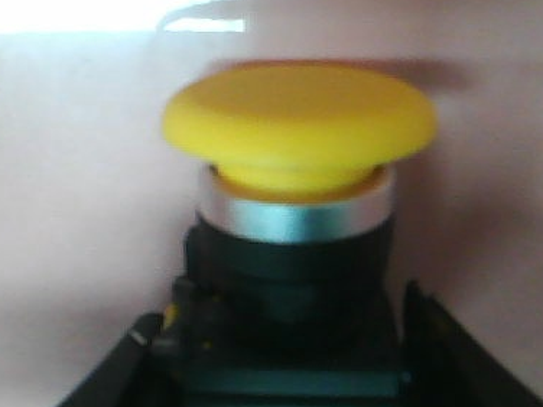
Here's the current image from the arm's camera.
Can you tell if the surface at 18,247 is more than 20 centimeters away from the camera? Yes or no? Answer: no
camera to the surface at 6,25 distance pls
Use centimetres. Just the number. Answer: 12
How far is the surface at 58,189 from me, looking through this camera in centimetres? Just the number. Answer: 13
Which one is more distant from the lens: the button at 299,215 or the surface at 85,276? Answer: surface at 85,276
Give the depth of the surface at 446,251 relative to the camera. Use centimetres. Just the number. Answer: 13
